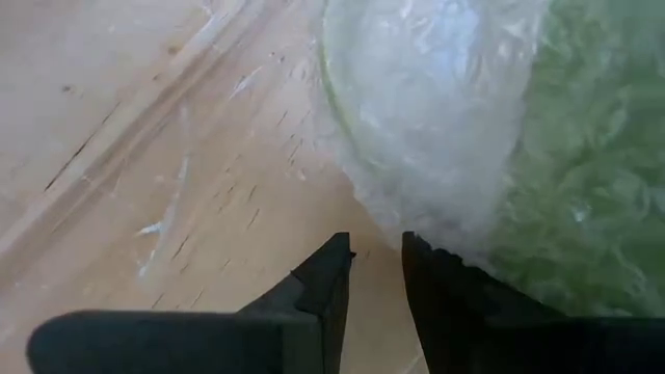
Q: Based on this photo, what's the distance between pixel (185, 32) and pixel (56, 177) (cm)?
A: 7.8 centimetres.
Q: Based on this photo, what's the distance between pixel (29, 271) and pixel (227, 199) (cm)?
A: 6.0 centimetres.
Q: Based on this photo, what's the distance between pixel (339, 190) and pixel (326, 221) (cm)?
A: 1.3 centimetres.
Q: Tell which is farther away: pixel (185, 32) or pixel (339, 190).
A: Pixel (185, 32).
Q: How far does the camera sit from pixel (56, 177) (cm)?
A: 11.1 centimetres.
